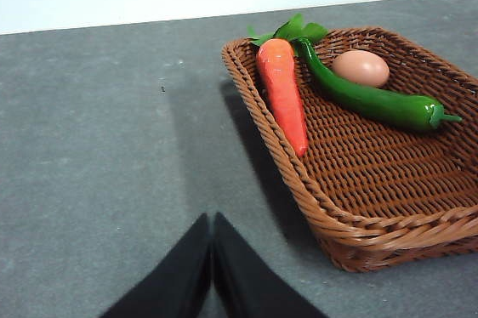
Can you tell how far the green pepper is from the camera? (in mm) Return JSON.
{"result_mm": 369}
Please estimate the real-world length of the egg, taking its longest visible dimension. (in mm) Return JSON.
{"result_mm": 59}
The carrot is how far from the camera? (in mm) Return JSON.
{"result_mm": 362}
